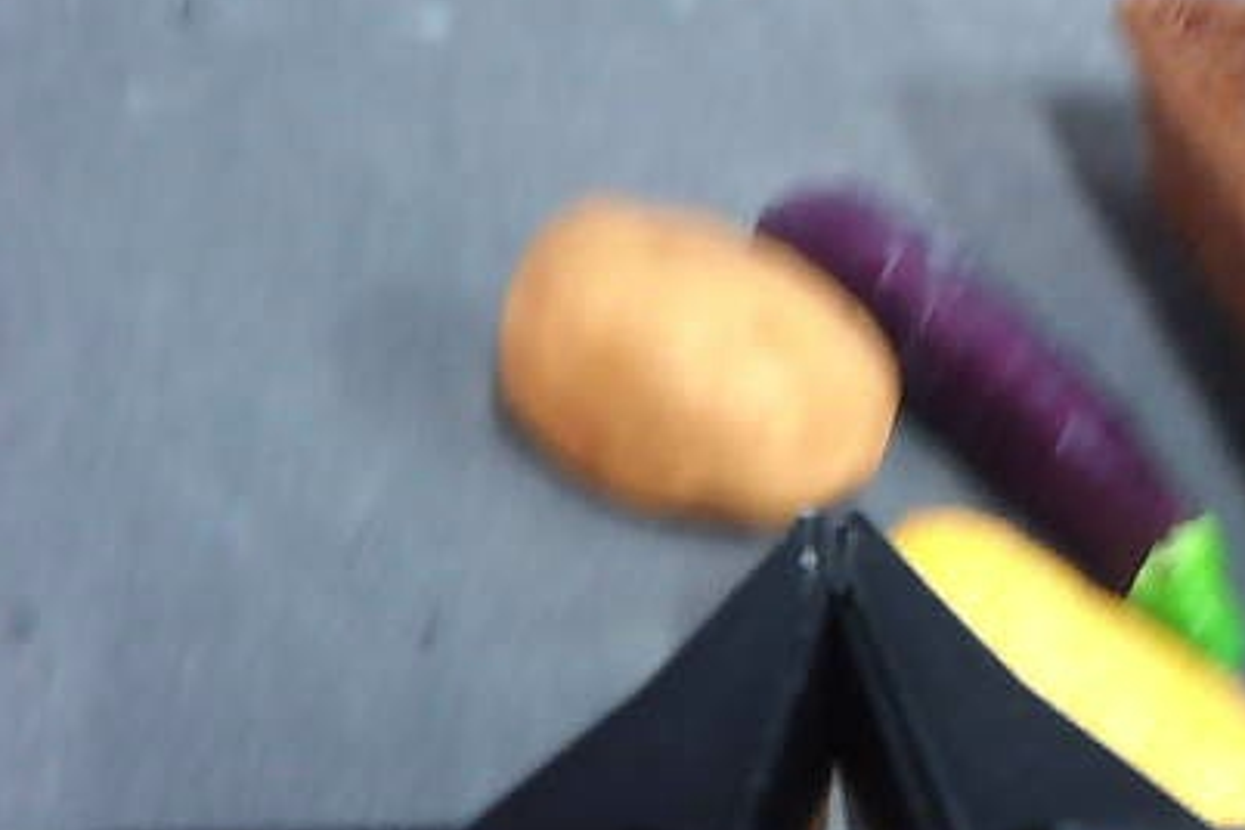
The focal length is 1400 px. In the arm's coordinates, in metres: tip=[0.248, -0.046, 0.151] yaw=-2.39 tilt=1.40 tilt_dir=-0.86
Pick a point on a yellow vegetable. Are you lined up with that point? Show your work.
Yellow vegetable: pixel (1218, 744)
Where the gripper would land, going straight down: below the picture
Gap right in the picture ≈ 0.092 m
Gap up in the picture ≈ 0.071 m
Picture right, in the arm's axes = (cos(yaw), sin(yaw)) = (cos(-2.39), sin(-2.39)) = (-0.731, -0.683)
Picture up, in the arm's axes = (-sin(yaw), cos(yaw)) = (0.683, -0.731)
Move = gap right × picture right + gap up × picture up = 0.092 × (-0.731, -0.683) + 0.071 × (0.683, -0.731) = (-0.019, -0.115) m
New position = tip + move = (0.248, -0.046) + (-0.019, -0.115) = (0.229, -0.161) m
Length of the move = √((-0.019)² + (-0.115)²) = 0.117 m
Lined up (within 0.02 m)? 0.117 ≥ 0.02, so no
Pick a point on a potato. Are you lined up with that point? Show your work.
Potato: pixel (695, 366)
Where the gripper would land, going straight down: below the picture
Gap right in the picture ≈ -0.010 m
Gap up in the picture ≈ 0.140 m
Picture right, in the arm's axes = (cos(yaw), sin(yaw)) = (cos(-2.39), sin(-2.39)) = (-0.731, -0.683)
Picture up, in the arm's axes = (-sin(yaw), cos(yaw)) = (0.683, -0.731)
Move = gap right × picture right + gap up × picture up = -0.010 × (-0.731, -0.683) + 0.140 × (0.683, -0.731) = (0.103, -0.096) m
New position = tip + move = (0.248, -0.046) + (0.103, -0.096) = (0.351, -0.142) m
Length of the move = √(0.103² + (-0.096)²) = 0.141 m
Lined up (within 0.02 m)? 0.141 ≥ 0.02, so no
